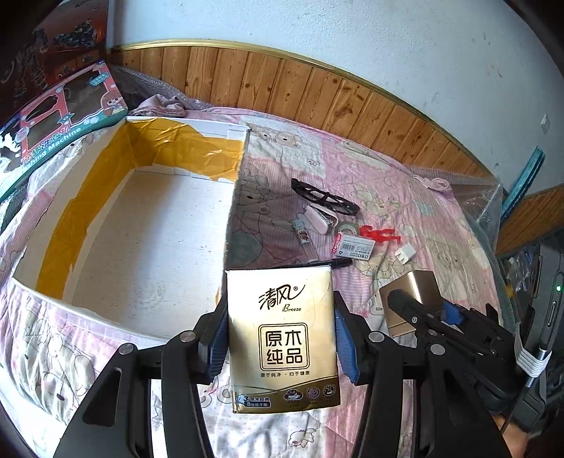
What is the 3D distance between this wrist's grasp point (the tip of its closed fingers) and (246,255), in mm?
188

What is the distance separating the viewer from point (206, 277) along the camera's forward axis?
10.76 inches

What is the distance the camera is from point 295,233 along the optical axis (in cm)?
36.2

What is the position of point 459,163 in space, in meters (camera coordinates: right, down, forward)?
(0.719, -0.305, 0.617)

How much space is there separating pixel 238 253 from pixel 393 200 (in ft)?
1.457

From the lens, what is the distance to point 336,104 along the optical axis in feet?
1.796

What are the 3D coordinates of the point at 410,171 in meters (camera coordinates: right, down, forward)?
(0.487, -0.257, 0.688)

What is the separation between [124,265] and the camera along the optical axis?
0.243 meters

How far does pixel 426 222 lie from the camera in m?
0.524

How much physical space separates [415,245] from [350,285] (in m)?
0.236

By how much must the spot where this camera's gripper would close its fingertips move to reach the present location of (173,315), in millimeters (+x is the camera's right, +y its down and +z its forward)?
(-132, 59, 100)

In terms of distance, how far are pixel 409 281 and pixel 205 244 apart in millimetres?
261

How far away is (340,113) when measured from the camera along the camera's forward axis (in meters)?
0.570

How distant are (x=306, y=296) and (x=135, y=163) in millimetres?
409

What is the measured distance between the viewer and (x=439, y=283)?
0.392 metres

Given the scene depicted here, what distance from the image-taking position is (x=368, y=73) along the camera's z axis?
0.456 m

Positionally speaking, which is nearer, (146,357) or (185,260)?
(146,357)

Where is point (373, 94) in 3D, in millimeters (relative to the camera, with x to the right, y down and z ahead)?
(274, -434, 501)

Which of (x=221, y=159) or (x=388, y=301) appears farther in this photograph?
(x=221, y=159)

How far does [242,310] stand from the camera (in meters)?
0.098

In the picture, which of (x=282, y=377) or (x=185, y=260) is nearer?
(x=282, y=377)

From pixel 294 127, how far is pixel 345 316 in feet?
2.059

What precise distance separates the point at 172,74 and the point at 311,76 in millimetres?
427

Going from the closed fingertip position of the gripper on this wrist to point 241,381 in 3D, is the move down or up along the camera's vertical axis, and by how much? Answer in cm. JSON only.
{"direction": "down", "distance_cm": 3.1}

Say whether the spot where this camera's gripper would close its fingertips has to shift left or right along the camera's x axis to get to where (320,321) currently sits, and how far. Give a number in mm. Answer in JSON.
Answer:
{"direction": "right", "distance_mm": 18}

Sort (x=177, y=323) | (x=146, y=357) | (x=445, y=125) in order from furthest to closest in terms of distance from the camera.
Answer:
(x=445, y=125), (x=177, y=323), (x=146, y=357)

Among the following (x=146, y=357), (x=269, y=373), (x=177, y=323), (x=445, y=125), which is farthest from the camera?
(x=445, y=125)
